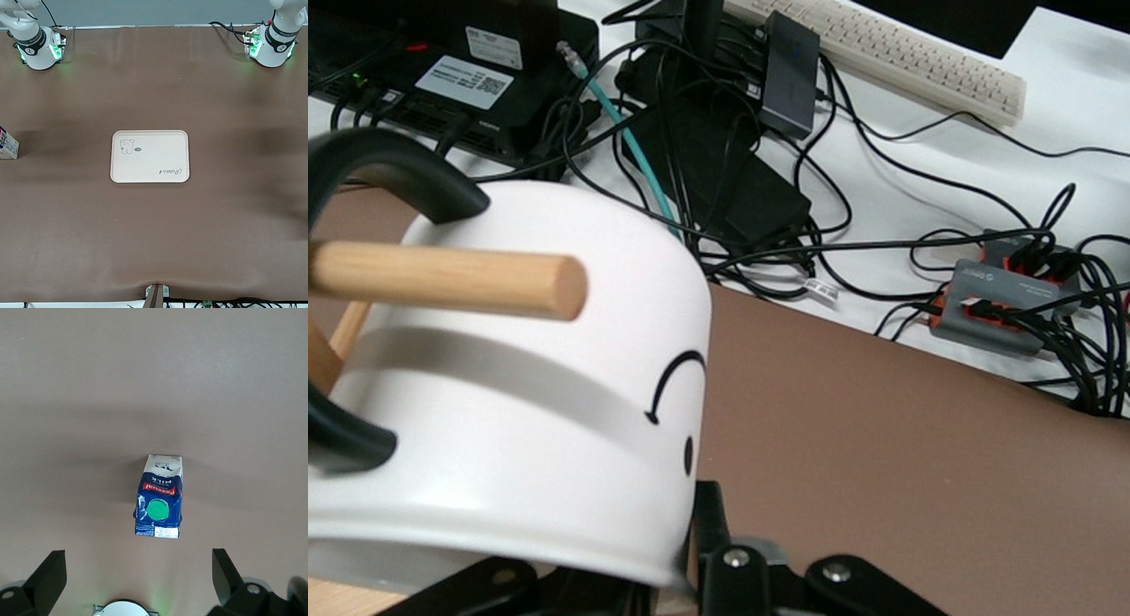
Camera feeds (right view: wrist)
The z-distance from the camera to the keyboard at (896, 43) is 734 millimetres.
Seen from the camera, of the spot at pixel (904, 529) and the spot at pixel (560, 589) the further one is the spot at pixel (904, 529).
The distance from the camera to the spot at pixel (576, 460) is 101 millimetres.
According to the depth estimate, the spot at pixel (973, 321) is 511 millimetres from the camera.
